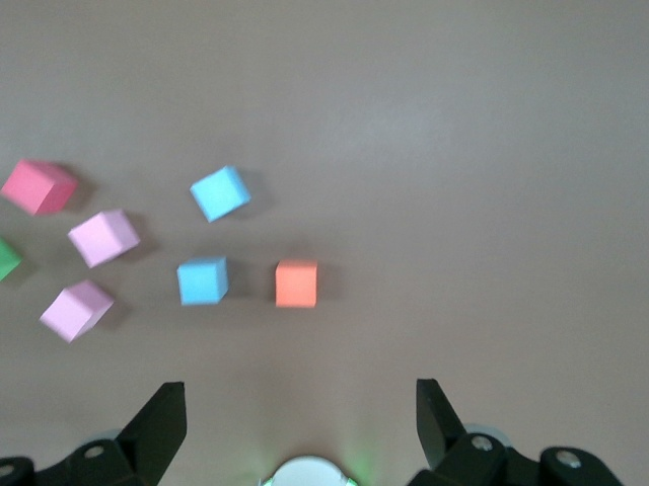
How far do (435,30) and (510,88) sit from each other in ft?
0.49

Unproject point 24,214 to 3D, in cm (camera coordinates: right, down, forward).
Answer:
(-50.7, -5.1, 65.2)

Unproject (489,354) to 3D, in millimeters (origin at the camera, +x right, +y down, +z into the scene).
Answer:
(289, 197, 695)

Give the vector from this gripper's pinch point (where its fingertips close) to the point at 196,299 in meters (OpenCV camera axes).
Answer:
(-0.194, 0.026, 0.449)

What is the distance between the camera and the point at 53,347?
0.69 meters

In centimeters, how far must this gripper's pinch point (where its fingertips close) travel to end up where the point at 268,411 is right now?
61.3

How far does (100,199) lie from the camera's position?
2.127 ft

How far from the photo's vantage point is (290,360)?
0.70m

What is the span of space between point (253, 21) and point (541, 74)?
457 millimetres

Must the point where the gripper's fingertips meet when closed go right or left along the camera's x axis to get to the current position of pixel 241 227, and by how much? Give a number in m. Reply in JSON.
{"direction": "left", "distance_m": 0.131}

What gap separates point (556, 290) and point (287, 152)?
51.5 centimetres

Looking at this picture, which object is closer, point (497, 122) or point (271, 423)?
point (497, 122)

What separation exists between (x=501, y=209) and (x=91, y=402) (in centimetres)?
80.4

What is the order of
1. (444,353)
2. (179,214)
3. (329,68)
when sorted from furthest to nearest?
1. (444,353)
2. (179,214)
3. (329,68)

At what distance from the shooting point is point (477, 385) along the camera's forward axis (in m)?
0.71

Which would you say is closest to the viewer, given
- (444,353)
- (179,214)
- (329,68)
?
(329,68)

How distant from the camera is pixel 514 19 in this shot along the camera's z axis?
598 mm

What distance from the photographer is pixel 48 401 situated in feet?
2.34

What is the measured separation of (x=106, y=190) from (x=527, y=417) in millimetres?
844

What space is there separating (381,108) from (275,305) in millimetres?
371

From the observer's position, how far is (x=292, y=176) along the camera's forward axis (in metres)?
0.64

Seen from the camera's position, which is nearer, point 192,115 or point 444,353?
point 192,115

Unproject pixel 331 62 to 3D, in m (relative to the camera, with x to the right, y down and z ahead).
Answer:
(0.006, -0.285, 0.610)

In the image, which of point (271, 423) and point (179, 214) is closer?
point (179, 214)

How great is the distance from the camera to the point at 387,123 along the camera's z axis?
62.6cm

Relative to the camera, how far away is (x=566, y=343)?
691 millimetres

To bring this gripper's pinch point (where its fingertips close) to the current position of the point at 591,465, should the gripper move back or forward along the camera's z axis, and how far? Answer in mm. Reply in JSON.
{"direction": "back", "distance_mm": 71}
